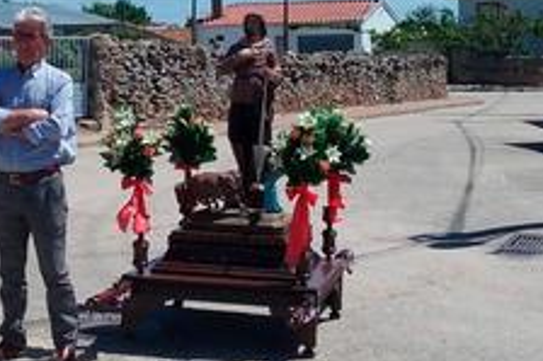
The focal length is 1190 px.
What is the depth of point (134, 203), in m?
7.055
